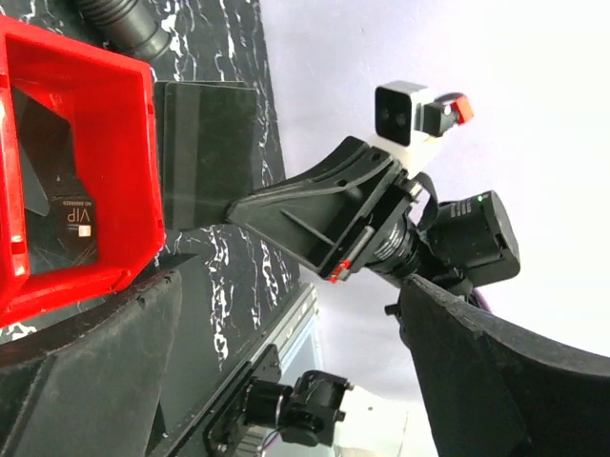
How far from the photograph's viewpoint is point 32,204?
0.281 meters

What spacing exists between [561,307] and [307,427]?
446mm

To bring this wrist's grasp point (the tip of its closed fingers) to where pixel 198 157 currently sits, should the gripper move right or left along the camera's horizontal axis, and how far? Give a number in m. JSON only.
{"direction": "left", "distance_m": 0.056}

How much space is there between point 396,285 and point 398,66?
1.306 ft

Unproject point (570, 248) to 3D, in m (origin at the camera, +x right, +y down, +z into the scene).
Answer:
(0.396, 0.031, 0.618)

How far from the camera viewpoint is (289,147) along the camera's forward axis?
728mm

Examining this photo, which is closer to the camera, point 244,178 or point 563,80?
point 244,178

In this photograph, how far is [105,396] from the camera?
88 mm

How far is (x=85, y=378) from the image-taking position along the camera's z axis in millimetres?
80

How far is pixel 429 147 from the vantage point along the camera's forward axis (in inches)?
12.40

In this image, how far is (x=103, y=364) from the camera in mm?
87

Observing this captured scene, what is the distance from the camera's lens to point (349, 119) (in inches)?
26.67

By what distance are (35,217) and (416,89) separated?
0.945ft

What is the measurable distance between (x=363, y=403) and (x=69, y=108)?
46.0 cm

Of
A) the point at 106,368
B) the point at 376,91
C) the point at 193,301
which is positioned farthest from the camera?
the point at 193,301

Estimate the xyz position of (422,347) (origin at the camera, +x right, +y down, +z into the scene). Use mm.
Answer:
(35, 36, 123)

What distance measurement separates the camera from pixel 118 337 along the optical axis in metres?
0.095

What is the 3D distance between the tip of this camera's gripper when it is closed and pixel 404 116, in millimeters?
204

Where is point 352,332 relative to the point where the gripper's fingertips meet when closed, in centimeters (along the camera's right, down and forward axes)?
(10.2, 19.4, 69.2)

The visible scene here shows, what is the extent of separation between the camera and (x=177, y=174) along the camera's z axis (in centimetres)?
23.5

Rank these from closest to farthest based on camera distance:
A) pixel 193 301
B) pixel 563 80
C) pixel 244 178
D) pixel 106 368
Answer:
1. pixel 106 368
2. pixel 244 178
3. pixel 193 301
4. pixel 563 80

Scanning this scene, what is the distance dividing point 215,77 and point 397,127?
0.306 metres

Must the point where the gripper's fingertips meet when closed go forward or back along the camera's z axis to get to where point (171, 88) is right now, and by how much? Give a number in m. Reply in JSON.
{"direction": "forward", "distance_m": 0.063}

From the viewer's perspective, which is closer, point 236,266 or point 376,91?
point 376,91

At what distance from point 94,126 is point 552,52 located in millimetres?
560

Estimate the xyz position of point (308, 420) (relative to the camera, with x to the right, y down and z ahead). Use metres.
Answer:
(0.004, 0.242, 0.515)
